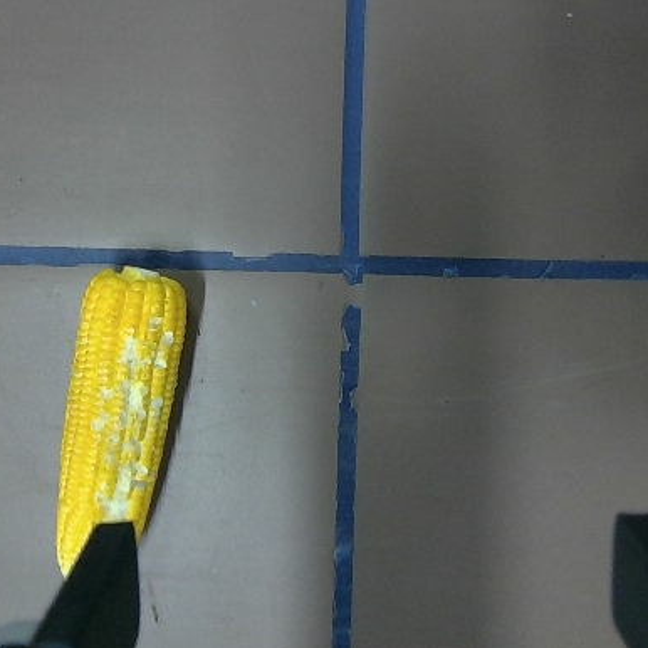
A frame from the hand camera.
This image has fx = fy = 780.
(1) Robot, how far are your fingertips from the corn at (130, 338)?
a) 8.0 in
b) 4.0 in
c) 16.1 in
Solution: a) 8.0 in
